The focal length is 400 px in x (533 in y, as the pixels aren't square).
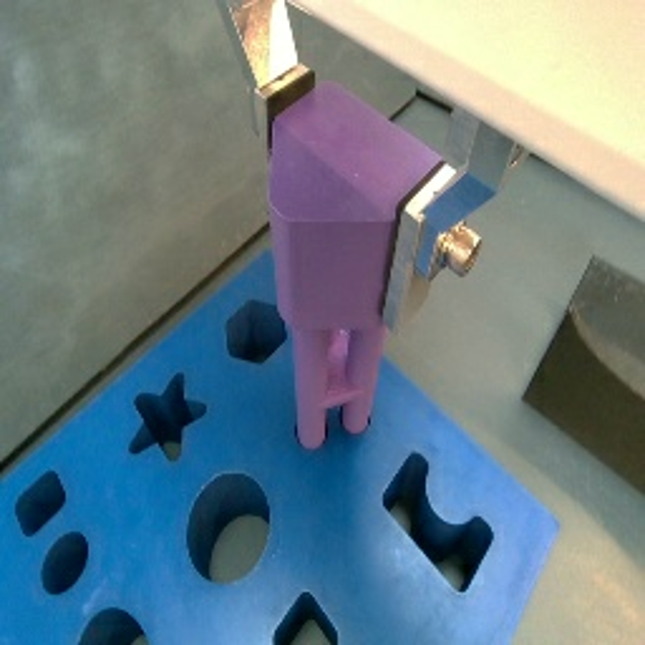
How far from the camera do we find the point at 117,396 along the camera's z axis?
24.7cm

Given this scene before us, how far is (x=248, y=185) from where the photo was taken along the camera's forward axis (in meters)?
0.39

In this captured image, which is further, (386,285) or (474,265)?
(474,265)

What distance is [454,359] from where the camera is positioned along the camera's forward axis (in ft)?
1.04

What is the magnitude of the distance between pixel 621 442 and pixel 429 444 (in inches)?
5.32

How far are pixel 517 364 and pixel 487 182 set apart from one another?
0.845ft

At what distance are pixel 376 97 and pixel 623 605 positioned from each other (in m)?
0.45

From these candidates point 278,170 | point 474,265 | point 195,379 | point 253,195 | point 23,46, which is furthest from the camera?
point 253,195

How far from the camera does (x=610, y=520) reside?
25.2 centimetres

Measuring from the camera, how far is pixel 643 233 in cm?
37.8

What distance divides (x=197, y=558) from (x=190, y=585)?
0.02m

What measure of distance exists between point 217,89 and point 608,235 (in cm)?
39.0

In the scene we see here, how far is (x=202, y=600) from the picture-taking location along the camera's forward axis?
0.19 meters

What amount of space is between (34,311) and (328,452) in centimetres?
22.8

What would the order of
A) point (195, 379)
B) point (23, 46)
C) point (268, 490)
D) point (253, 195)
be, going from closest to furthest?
point (268, 490) < point (195, 379) < point (23, 46) < point (253, 195)

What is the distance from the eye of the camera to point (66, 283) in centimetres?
29.6

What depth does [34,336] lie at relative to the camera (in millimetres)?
284

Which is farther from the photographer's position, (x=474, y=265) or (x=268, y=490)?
(x=474, y=265)

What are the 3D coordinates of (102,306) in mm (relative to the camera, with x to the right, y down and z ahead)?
(-168, -11, 310)

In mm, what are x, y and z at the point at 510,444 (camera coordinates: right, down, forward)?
(139, 64, 279)

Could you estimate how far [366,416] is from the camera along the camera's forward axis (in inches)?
8.54

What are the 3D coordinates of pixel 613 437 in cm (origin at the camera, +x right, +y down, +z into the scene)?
(19.5, 5.5, 25.5)
